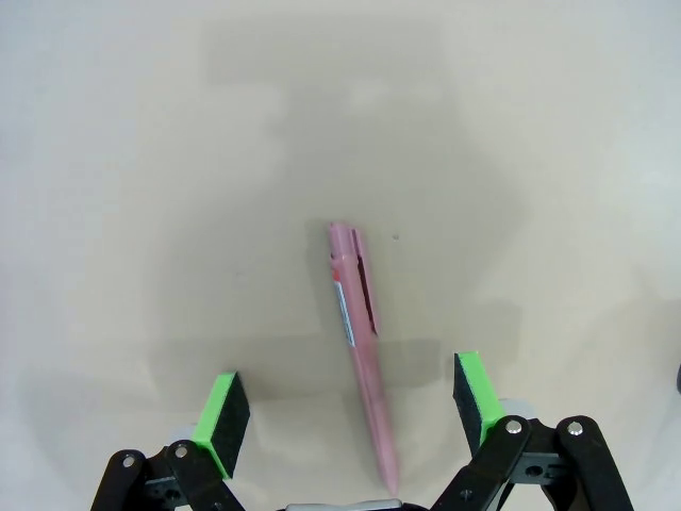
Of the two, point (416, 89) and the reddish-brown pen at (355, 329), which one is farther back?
the reddish-brown pen at (355, 329)
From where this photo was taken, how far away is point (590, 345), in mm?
159 millimetres
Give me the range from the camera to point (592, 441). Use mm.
80 millimetres
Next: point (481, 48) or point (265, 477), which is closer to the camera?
point (481, 48)
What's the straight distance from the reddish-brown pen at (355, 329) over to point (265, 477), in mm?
98 millimetres
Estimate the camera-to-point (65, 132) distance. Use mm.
110 millimetres
